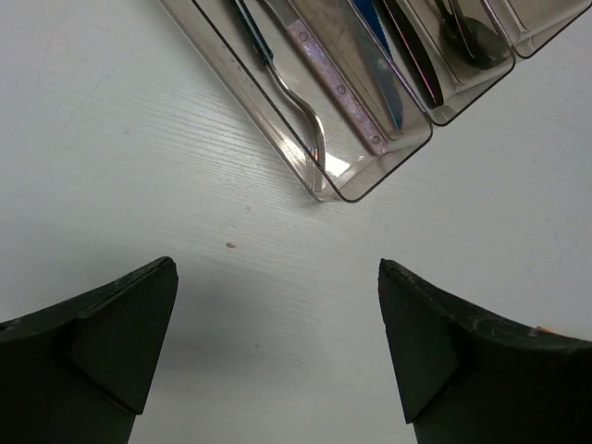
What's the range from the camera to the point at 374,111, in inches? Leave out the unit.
10.9
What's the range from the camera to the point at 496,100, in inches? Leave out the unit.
12.2
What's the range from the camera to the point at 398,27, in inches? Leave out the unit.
11.1
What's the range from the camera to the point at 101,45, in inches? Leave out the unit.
9.6
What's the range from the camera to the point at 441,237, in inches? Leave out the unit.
12.0
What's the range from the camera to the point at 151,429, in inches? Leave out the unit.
10.4
